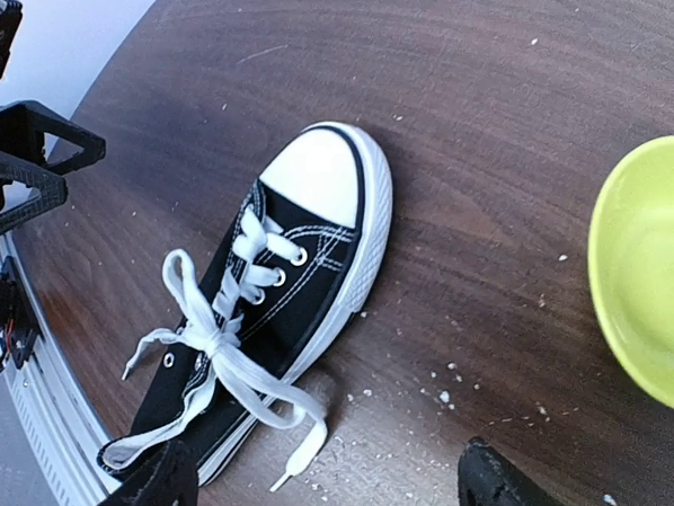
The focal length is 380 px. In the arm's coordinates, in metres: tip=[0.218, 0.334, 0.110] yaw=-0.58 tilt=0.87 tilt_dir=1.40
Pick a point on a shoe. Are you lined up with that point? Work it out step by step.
Shoe: pixel (292, 272)
Going straight down, the gripper lands at: (409, 430)
Offset right in the picture ≈ -0.047 m
Offset up in the picture ≈ 0.081 m
Picture right, in the arm's axes = (cos(yaw), sin(yaw)) = (cos(-0.58), sin(-0.58)) = (0.836, -0.548)
Picture up, in the arm's axes = (-sin(yaw), cos(yaw)) = (0.548, 0.836)
Move = offset right × picture right + offset up × picture up = -0.047 × (0.836, -0.548) + 0.081 × (0.548, 0.836) = (0.005, 0.093) m
New position = tip + move = (0.218, 0.334) + (0.005, 0.093) = (0.223, 0.427) m
Length of the move = √(0.005² + 0.093²) = 0.093 m
Lined up (within 0.02 m)? 0.093 ≥ 0.02, so no
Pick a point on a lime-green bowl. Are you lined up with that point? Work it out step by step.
Lime-green bowl: pixel (632, 221)
Going straight down, the gripper lands at: (409, 430)
Offset right in the picture ≈ 0.123 m
Offset up in the picture ≈ 0.079 m
Picture right, in the arm's axes = (cos(yaw), sin(yaw)) = (cos(-0.58), sin(-0.58)) = (0.836, -0.548)
Picture up, in the arm's axes = (-sin(yaw), cos(yaw)) = (0.548, 0.836)
Move = offset right × picture right + offset up × picture up = 0.123 × (0.836, -0.548) + 0.079 × (0.548, 0.836) = (0.146, -0.001) m
New position = tip + move = (0.218, 0.334) + (0.146, -0.001) = (0.364, 0.333) m
Length of the move = √(0.146² + (-0.001)²) = 0.146 m
Lined up (within 0.02 m)? 0.146 ≥ 0.02, so no
